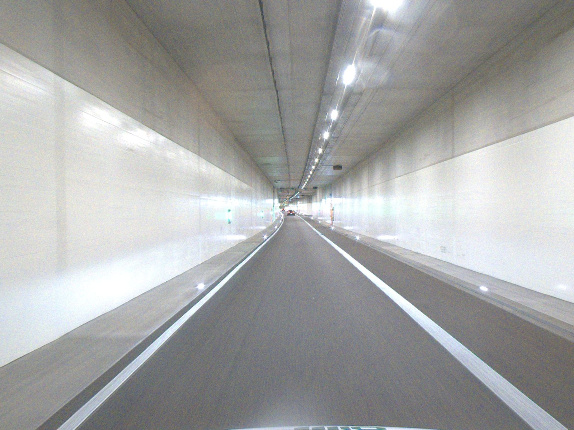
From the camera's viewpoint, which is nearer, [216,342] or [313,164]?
[216,342]

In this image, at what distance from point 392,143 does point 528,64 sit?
53.5 ft

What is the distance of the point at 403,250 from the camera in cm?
2394

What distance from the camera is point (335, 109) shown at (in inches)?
804

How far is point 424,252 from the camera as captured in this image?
69.3ft

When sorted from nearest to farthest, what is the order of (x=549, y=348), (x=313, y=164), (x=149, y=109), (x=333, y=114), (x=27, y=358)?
(x=27, y=358) < (x=549, y=348) < (x=149, y=109) < (x=333, y=114) < (x=313, y=164)

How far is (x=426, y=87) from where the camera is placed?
54.9ft

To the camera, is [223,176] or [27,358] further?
[223,176]

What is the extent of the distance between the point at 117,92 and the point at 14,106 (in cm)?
349

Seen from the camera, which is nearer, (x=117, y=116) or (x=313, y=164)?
(x=117, y=116)

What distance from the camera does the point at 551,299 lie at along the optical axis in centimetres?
1042

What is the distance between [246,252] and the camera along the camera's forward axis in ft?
74.8

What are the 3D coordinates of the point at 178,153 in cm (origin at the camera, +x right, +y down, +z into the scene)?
(-260, -139, 1394)

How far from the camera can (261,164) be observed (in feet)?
138

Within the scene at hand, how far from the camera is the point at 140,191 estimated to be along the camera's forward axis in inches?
417

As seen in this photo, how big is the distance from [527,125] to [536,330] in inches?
202

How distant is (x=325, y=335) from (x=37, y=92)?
437 cm

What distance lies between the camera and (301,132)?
2594cm

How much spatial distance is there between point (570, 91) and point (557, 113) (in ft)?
1.89

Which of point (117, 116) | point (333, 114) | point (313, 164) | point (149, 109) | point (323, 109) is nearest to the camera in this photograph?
point (117, 116)

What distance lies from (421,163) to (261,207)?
2654 cm

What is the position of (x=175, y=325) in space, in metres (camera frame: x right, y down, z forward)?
(-1.51, 1.43, 7.92)

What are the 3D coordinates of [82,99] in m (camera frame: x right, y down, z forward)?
(-2.71, -1.46, 7.79)
